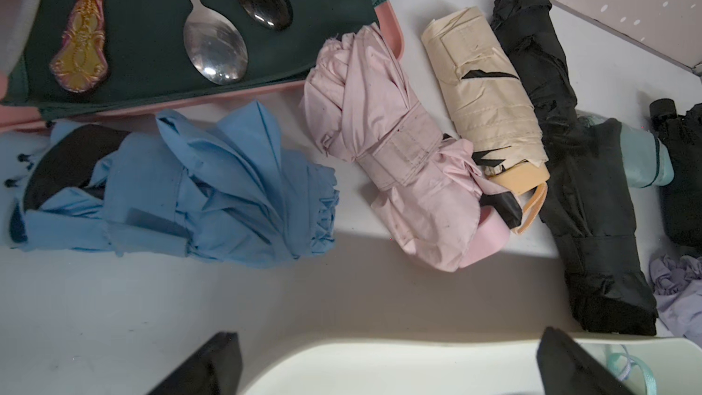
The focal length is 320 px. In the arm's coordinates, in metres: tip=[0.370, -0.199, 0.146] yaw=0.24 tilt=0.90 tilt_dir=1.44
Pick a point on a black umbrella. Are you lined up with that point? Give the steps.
Black umbrella: at (700, 209)
Where the gripper would land if it went straight down: (307, 314)
Error right in the picture ≈ 0.415 m
Error up in the picture ≈ 0.091 m
Picture right, in the arm's axes = (cos(yaw), sin(yaw)) = (cos(0.24), sin(0.24)) = (0.971, 0.238)
Picture up, in the arm's axes = (-sin(yaw), cos(yaw)) = (-0.238, 0.971)
Move = error right × picture right + error up × picture up = 0.415 × (0.971, 0.238) + 0.091 × (-0.238, 0.971) = (0.381, 0.187) m
Goal = tip + move = (0.370, -0.199) + (0.381, 0.187) = (0.751, -0.012) m
Distance to move = √(0.381² + 0.187²) = 0.424 m
Lined up (within 0.02 m)? 0.424 ≥ 0.02, so no
